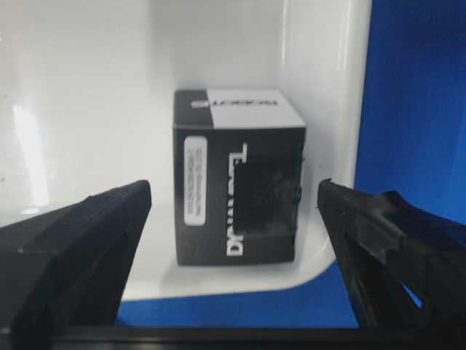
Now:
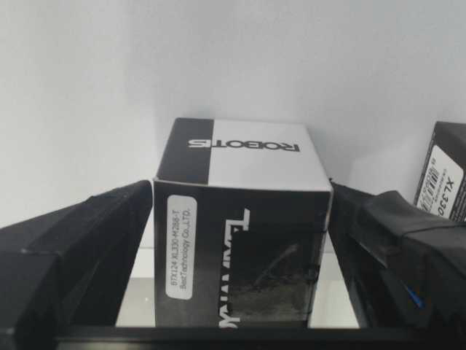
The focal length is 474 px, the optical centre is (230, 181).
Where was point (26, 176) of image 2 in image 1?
out of view
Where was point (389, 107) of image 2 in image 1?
out of view
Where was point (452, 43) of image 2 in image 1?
out of view
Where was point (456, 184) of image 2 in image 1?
out of view
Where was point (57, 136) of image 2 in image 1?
out of view
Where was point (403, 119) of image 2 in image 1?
out of view
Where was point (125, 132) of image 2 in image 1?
out of view
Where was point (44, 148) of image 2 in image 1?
out of view
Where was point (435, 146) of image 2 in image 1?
out of view
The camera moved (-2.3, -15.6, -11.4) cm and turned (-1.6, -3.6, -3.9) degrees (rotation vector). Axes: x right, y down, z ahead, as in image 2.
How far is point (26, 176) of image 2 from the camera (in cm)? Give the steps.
In image 1: out of view, so can't triangulate
Estimated depth ≈ 18.0 cm
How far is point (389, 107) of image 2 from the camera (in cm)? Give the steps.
In image 1: out of view, so can't triangulate
Estimated depth ≈ 16.6 cm
